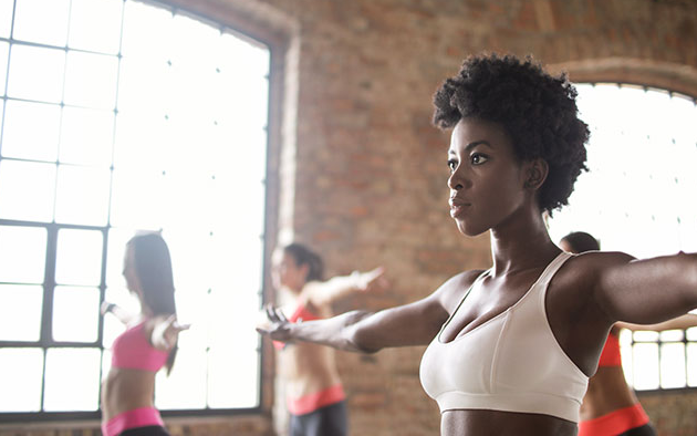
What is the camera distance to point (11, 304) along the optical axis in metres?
4.11

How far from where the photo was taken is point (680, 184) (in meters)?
6.87

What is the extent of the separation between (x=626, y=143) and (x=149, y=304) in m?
4.93

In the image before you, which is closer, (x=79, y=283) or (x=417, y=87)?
(x=79, y=283)

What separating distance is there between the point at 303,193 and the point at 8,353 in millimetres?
1920

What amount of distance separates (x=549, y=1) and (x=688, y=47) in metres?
1.74

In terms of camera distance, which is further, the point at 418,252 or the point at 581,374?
the point at 418,252

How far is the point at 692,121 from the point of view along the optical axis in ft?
22.9

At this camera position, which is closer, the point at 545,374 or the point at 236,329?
the point at 545,374

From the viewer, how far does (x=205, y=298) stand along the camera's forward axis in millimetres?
4621

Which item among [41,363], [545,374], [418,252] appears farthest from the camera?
[418,252]

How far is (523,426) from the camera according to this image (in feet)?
4.37

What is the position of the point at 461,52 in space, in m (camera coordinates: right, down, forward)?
(0.85, -1.25, 5.29)

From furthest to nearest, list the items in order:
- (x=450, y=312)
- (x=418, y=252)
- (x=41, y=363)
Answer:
(x=418, y=252) > (x=41, y=363) > (x=450, y=312)

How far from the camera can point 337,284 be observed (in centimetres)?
389

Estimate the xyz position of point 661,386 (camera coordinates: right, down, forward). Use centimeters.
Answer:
(284, 153, 637)

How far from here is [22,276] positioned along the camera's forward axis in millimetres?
4159

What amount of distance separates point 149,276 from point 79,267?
127cm

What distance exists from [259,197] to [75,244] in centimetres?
119

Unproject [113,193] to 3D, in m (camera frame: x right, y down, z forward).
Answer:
(-1.44, -0.15, 4.43)

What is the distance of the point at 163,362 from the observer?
10.4 ft

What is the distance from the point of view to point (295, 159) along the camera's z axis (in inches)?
182

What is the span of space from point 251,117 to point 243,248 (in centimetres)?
90
